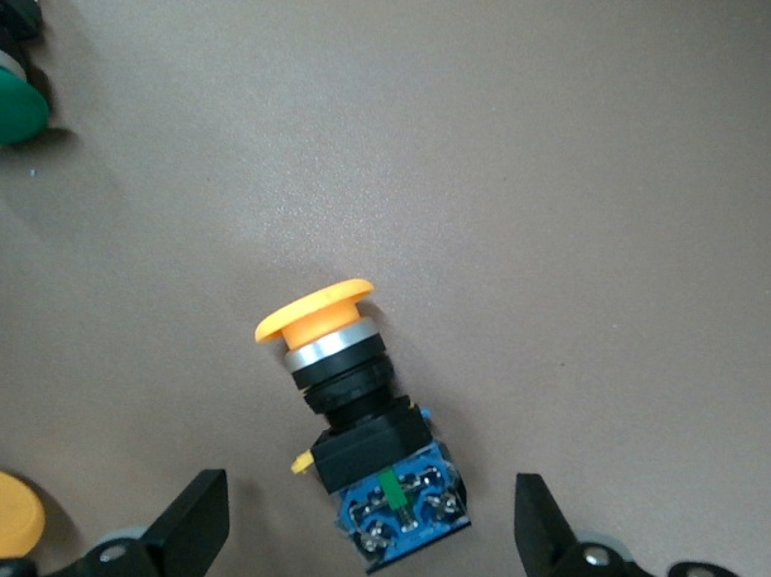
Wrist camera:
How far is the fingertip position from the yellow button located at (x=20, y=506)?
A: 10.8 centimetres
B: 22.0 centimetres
A: 10.8 centimetres
